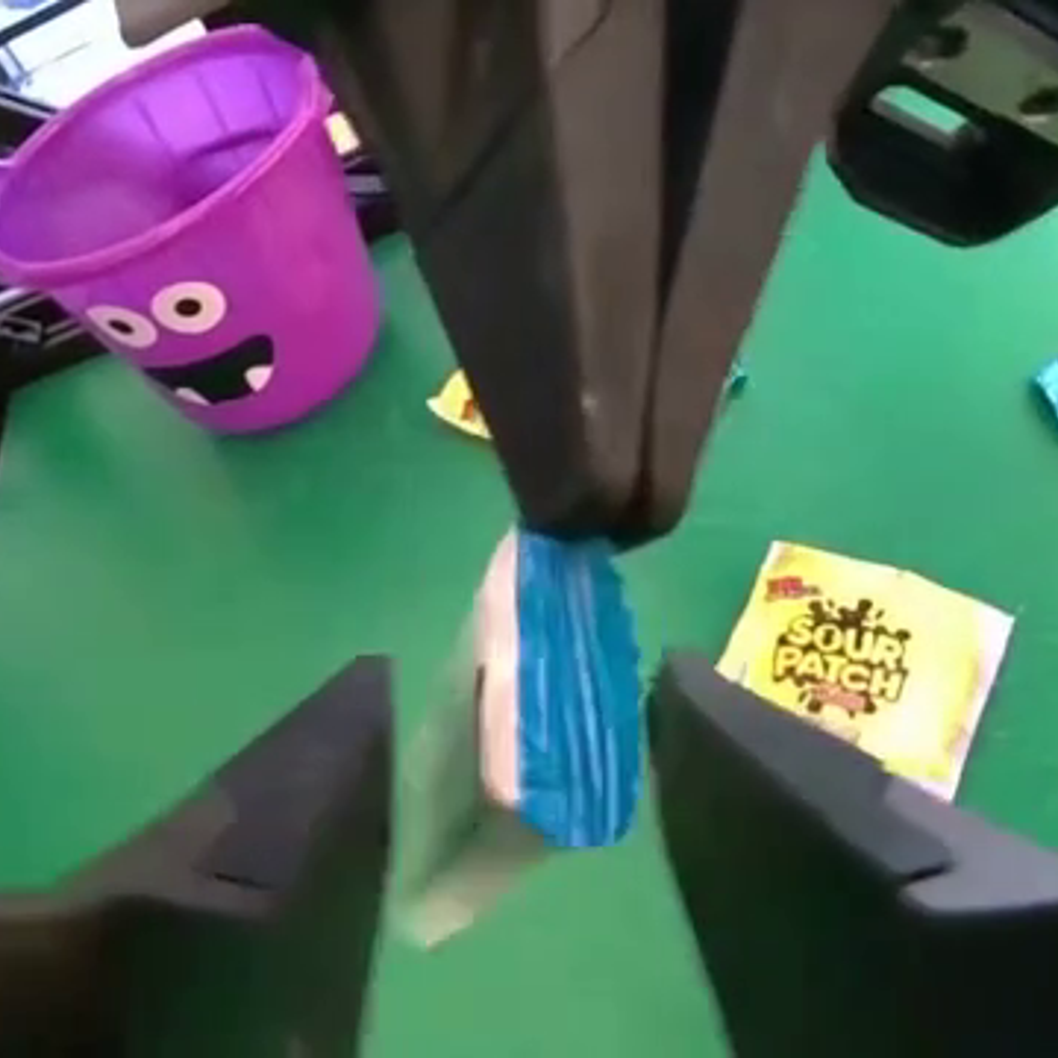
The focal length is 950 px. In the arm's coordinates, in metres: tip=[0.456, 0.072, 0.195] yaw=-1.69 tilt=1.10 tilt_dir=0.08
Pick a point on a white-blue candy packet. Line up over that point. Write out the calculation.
White-blue candy packet: at (571, 680)
Spot straight below the gripper: (533, 689)
Error right in the picture ~ 0.008 m
Error up in the picture ~ -0.011 m
Picture right, in the arm's axes = (cos(yaw), sin(yaw)) = (cos(-1.69), sin(-1.69)) = (-0.119, -0.993)
Picture up, in the arm's axes = (-sin(yaw), cos(yaw)) = (0.993, -0.119)
Move = error right * picture right + error up * picture up = 0.008 * (-0.119, -0.993) + (-0.011) * (0.993, -0.119) = (-0.012, -0.007) m
New position = tip + move = (0.456, 0.072) + (-0.012, -0.007) = (0.444, 0.065) m
Length of the move = sqrt((-0.012)**2 + (-0.007)**2) = 0.014 m
Already lined up (within 0.02 m)? 0.014 < 0.02, so yes
